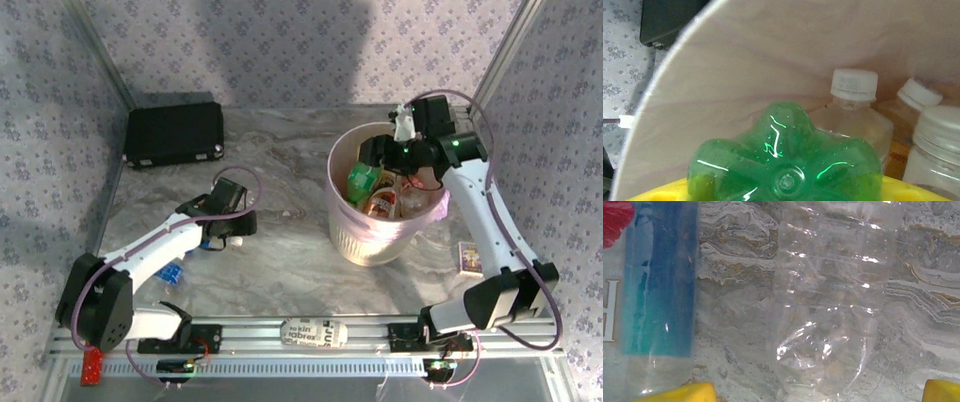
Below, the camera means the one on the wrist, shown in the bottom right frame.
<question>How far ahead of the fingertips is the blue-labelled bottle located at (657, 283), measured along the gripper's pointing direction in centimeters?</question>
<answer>7.2cm.</answer>
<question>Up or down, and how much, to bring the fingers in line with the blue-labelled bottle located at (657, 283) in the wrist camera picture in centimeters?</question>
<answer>Up by 1.3cm.</answer>
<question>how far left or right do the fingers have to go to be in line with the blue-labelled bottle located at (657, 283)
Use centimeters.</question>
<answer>Left by 9.4cm.</answer>
